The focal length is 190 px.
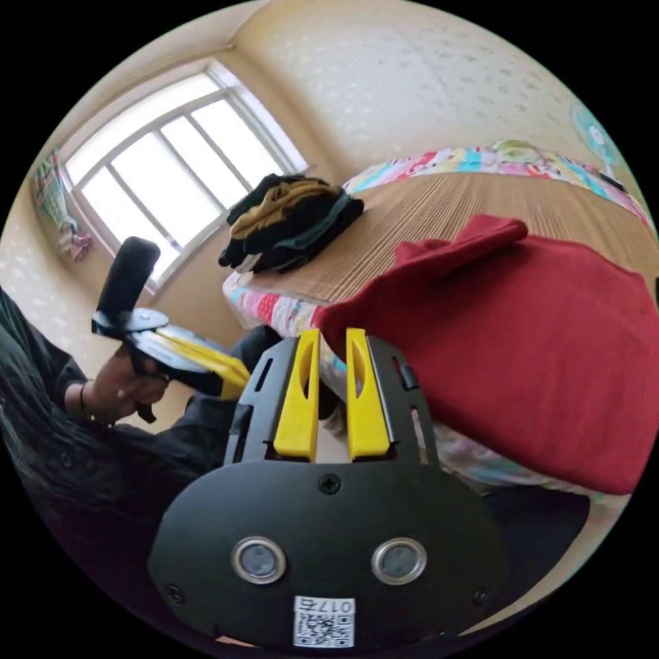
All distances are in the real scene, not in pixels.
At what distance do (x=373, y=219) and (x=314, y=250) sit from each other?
218mm

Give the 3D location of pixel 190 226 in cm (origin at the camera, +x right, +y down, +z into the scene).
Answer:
(-122.2, -95.1, 126.1)

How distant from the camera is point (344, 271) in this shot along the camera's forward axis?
16.27 inches

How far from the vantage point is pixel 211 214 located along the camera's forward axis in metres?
1.34

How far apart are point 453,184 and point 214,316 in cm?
188.9

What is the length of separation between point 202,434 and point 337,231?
0.66 metres

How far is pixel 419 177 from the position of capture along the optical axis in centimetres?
68.1

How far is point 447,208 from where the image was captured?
388 millimetres

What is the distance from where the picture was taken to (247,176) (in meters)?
1.41

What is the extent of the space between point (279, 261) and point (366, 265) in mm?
335

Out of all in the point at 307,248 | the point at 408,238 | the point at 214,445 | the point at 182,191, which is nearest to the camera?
the point at 214,445

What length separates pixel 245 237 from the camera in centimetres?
54.1

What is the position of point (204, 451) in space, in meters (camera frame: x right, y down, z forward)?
(-0.216, 0.198, 0.256)

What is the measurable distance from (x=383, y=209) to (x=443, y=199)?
0.21m

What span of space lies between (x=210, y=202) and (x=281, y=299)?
168.0cm

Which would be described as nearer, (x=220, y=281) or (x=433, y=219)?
(x=433, y=219)

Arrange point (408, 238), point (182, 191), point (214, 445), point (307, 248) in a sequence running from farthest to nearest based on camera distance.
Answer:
point (182, 191) → point (307, 248) → point (408, 238) → point (214, 445)

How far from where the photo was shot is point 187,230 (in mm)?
1254

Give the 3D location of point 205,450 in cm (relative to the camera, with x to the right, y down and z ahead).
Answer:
(-21.6, 19.7, 25.8)

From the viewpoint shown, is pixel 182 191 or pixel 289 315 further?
pixel 182 191

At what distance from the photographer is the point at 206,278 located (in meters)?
1.44

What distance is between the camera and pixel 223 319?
64.03 inches

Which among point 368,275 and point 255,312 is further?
point 255,312
